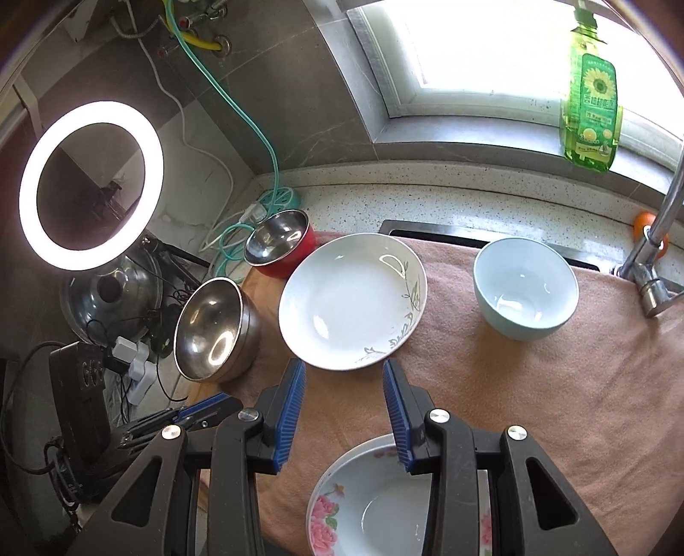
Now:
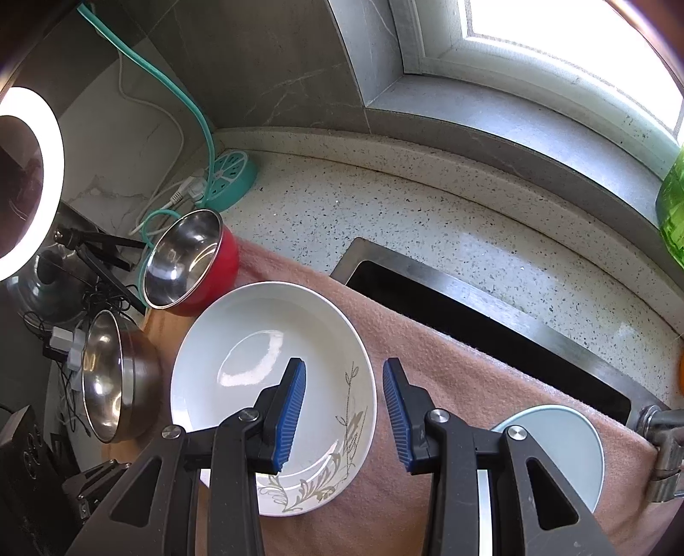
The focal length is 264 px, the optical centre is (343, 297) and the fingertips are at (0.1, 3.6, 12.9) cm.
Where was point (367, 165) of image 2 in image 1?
[379, 181]
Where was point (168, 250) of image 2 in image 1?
[265, 233]
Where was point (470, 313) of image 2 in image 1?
[462, 239]
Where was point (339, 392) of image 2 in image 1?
[400, 283]
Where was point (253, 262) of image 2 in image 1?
[324, 240]
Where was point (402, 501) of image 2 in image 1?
[459, 333]
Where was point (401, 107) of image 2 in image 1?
[394, 139]
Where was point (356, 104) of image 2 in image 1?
[367, 141]
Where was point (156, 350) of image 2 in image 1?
[255, 307]
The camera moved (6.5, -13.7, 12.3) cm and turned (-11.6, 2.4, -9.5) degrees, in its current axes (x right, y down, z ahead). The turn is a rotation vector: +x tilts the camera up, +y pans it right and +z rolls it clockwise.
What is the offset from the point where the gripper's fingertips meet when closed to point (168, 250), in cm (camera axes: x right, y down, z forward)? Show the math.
Match in image 1: (265, 233)
Lens distortion: too large to triangulate
Depth: about 24.1 cm
Right of the camera: about -19.3 cm
Down from the camera: about -5.1 cm
Offset = (right, down, depth) - fingertips = (-19.3, -5.1, 24.1) - (0.1, 3.6, 12.9) = (-19.4, -8.7, 11.2) cm
If I closed now, would that point be between the fingertips? no
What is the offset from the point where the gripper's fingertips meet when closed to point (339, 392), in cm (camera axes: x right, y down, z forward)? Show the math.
Match in image 1: (400, 283)
Lens distortion: small
Without the rotation = (400, 283) rotated by (11.6, -2.4, 9.5) degrees = (396, 238)
Shift in y = 238 - 392 = -154 px
Pixels from centre = 238 - 297 = -59 px
Depth = (focal length * move down - pixels from centre * move ahead) / shift = (264 * (-13.7) - (-59) * 12.3) / (-154) = (-3616.8 - (-725.7)) / (-154) = -2891.1 / (-154) = 18.8 cm
Right of the camera: about -0.3 cm
Down from the camera: about 7.1 cm
Offset = (right, down, depth) - fingertips = (-0.3, 7.1, 18.8) - (0.1, 3.6, 12.9) = (-0.4, 3.5, 5.9) cm
If I closed now, would that point be between the fingertips? no
